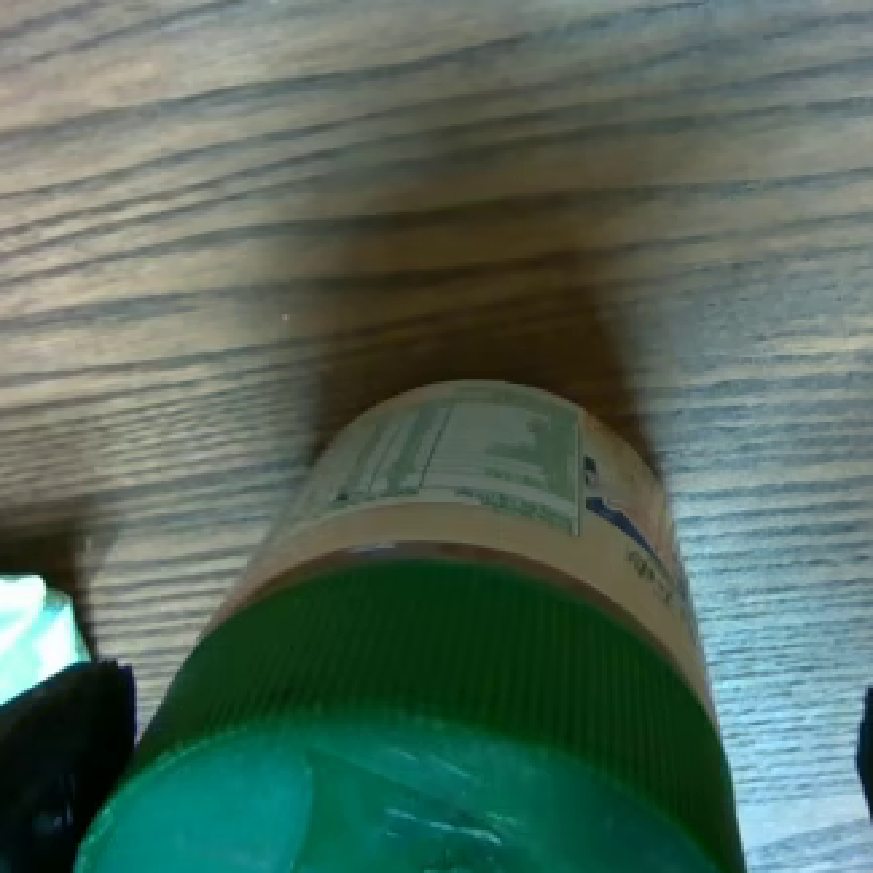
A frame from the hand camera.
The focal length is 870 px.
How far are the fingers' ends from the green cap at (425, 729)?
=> 2.8 cm
